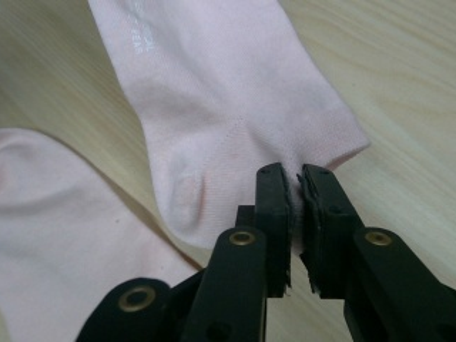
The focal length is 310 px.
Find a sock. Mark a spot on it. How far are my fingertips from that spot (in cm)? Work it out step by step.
Where the fingertips would meet: pixel (290, 188), depth: about 11.2 cm
Sock: pixel (240, 109), depth: about 10.5 cm
Ahead = object depth - fingertip depth = 10.5 - 11.2 = -0.7 cm
Right of the fingertips: about -1.8 cm
Down from the fingertips: about -2.7 cm
Distance = sqrt(ahead^2 + right^2 + down^2) = sqrt((-0.7)^2 + (-1.8)^2 + (-2.7)^2) = 3.3 cm
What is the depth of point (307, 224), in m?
0.088
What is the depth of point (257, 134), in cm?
10.2
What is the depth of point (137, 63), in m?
0.109
